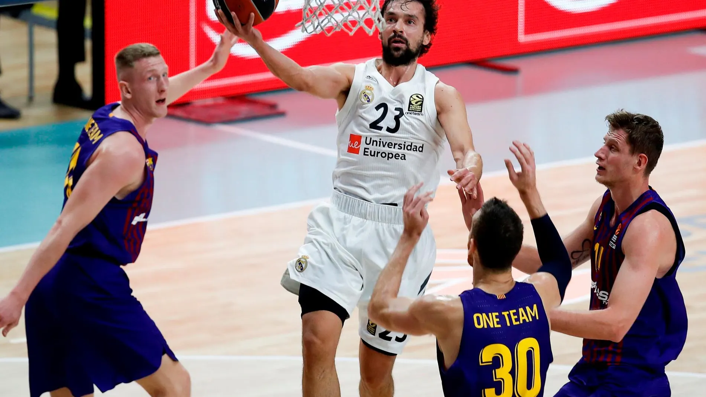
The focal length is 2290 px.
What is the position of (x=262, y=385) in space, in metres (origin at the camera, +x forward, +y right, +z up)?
(13.68, -0.54, -1.12)

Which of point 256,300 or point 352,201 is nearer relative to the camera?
point 352,201

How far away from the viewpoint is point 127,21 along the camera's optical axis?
23.3m

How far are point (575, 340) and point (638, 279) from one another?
5602mm

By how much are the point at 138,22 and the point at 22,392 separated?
34.8ft

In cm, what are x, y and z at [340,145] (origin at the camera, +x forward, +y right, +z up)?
(1222, -6, 28)

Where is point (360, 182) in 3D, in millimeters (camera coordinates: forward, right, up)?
(11961, 42, 81)

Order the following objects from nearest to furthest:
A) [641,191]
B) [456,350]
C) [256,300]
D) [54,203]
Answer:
[456,350] → [641,191] → [256,300] → [54,203]

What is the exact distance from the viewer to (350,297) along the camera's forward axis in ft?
37.8

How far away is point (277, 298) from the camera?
16562 millimetres

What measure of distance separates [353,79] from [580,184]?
382 inches

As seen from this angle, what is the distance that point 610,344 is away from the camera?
1040 cm

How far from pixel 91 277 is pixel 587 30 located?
20.2 meters

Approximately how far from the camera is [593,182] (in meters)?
21.8

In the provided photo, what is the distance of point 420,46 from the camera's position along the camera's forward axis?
40.4 ft

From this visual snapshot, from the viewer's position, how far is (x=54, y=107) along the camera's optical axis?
85.1ft

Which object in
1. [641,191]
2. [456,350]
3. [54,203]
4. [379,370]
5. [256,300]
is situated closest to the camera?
[456,350]

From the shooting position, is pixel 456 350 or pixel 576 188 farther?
pixel 576 188

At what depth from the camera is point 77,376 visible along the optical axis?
10.2 metres

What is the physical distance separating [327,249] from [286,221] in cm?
789

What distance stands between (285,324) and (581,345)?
2023 millimetres

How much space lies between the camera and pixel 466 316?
8383mm

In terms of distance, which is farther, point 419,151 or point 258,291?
point 258,291
